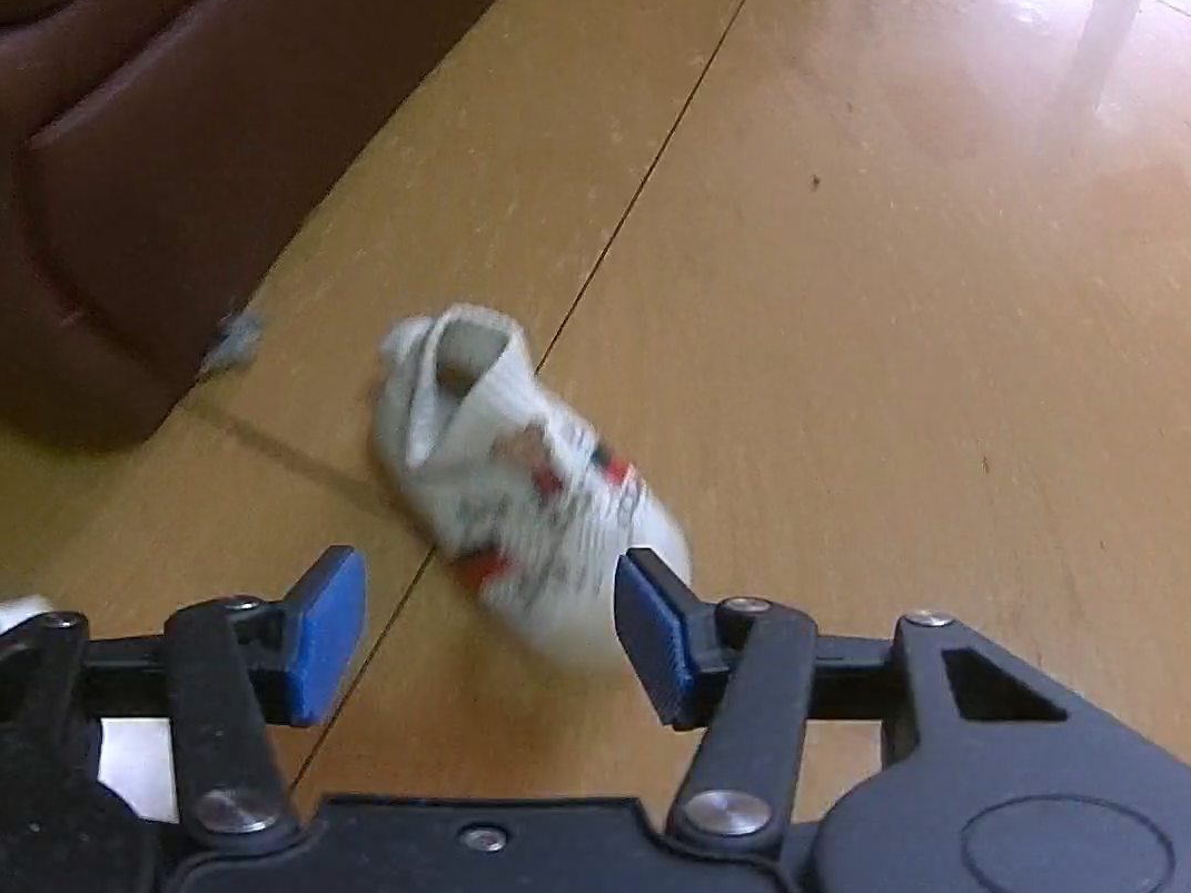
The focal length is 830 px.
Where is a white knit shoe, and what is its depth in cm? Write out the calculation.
Location: (513, 484)
Endpoints: (441, 548), (590, 426)
Size in the image = √((590 - 441)² + (548 - 426)²) = 193 px
Actual size ≈ 6.3 cm
Distance = focal length × actual size / size in the image = 830 × 6.3 / 193 = 27.1 cm
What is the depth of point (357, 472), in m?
0.32
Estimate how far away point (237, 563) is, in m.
0.31
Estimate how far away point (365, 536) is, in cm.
30.4
